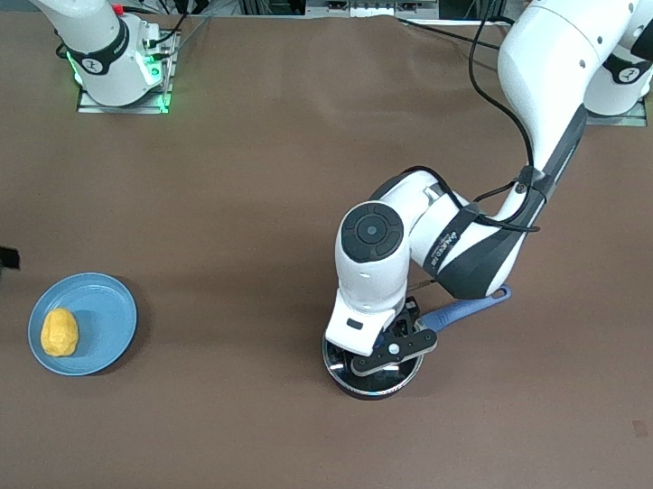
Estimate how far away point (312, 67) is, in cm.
127.7
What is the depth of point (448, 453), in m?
1.028
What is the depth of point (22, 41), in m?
1.316
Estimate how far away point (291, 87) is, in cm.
125.9
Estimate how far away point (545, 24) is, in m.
0.633
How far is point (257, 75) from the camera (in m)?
1.284
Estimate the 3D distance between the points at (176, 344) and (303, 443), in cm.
29.9
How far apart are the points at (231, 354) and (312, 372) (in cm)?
15.2
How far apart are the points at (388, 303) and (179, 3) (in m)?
1.953
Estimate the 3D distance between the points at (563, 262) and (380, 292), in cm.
60.4
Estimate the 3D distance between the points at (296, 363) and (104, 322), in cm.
36.7
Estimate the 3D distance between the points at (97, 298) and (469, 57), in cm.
93.2
